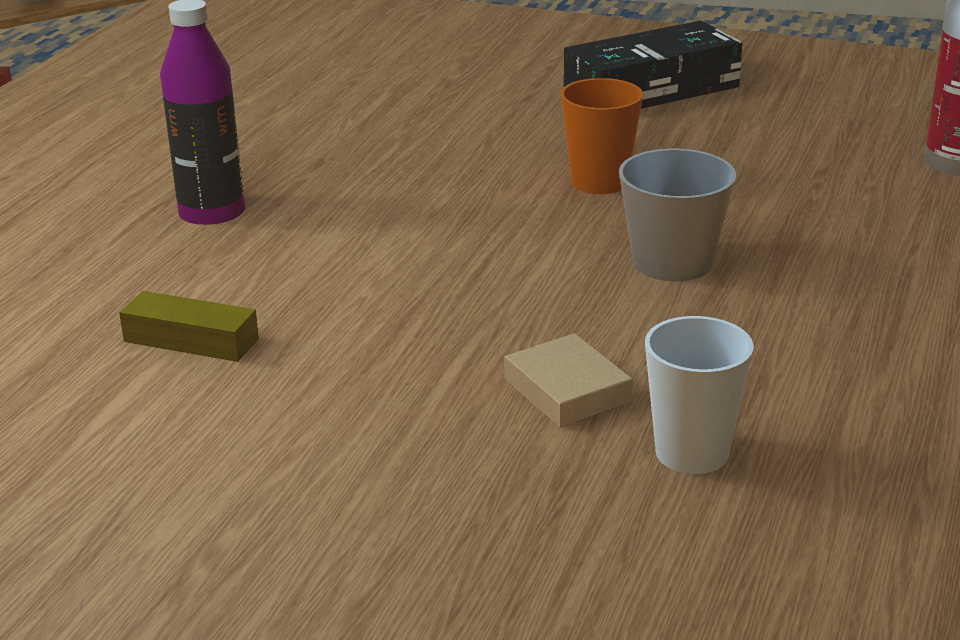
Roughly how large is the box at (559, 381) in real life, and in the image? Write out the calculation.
Physical span ≈ 6.7 cm
Edge pixels: (522, 394), (613, 364)
Span in the image = √((613 - 522)² + (394 - 364)²) = 96 px
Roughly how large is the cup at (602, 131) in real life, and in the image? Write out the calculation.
Physical span ≈ 10.4 cm
Edge pixels: (602, 78), (602, 193)
Span in the image = 193 - 78 = 115 px
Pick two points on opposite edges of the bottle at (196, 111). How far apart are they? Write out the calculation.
Physical span ≈ 5.7 cm
Edge pixels: (165, 116), (233, 107)
Span in the image = √((233 - 165)² + (116 - 107)²) = 69 px
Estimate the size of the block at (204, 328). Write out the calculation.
Physical span ≈ 10.3 cm
Edge pixels: (120, 314), (258, 337)
Span in the image = √((258 - 120)² + (337 - 314)²) = 140 px
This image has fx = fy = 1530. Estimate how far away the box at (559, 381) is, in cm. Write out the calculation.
Depth = focal length · physical span / span in the image = 1530 · 6.7 / 96 = 106.8 cm
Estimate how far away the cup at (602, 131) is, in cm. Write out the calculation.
Depth = focal length · physical span / span in the image = 1530 · 10.4 / 115 = 138.4 cm
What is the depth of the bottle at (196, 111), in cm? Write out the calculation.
Depth = focal length · physical span / span in the image = 1530 · 5.7 / 69 = 126.4 cm
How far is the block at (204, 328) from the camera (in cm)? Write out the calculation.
Depth = focal length · physical span / span in the image = 1530 · 10.3 / 140 = 112.6 cm
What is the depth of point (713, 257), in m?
1.219
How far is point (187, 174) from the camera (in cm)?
129.2
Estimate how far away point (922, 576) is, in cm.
89.8
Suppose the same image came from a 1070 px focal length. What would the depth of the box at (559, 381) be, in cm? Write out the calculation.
Depth = focal length · physical span / span in the image = 1070 · 6.7 / 96 = 74.7 cm
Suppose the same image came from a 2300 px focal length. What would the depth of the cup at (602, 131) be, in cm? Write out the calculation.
Depth = focal length · physical span / span in the image = 2300 · 10.4 / 115 = 208.0 cm
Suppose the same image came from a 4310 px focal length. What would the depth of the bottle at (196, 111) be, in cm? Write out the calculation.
Depth = focal length · physical span / span in the image = 4310 · 5.7 / 69 = 356.0 cm
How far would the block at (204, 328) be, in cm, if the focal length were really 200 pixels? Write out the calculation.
Depth = focal length · physical span / span in the image = 200 · 10.3 / 140 = 14.7 cm
